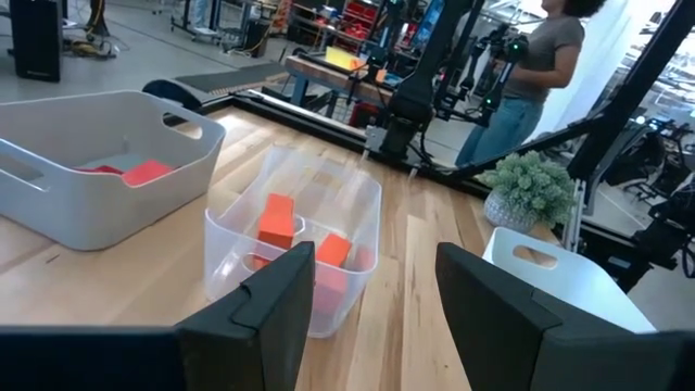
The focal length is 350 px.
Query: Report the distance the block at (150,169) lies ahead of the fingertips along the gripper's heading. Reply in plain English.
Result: Along the gripper's pointing direction, the block at (150,169) lies ahead of the fingertips by 0.260 m.
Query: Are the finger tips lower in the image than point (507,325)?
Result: No.
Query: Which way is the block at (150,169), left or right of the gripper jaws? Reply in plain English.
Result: From the hand's current position, the block at (150,169) is to the left.
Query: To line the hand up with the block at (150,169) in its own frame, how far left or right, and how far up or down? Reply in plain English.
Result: The in-plane displacement from the gripper axis to the block at (150,169) amounts to 0.222 m to the left and 0.042 m down.
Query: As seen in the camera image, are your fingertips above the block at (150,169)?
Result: No.
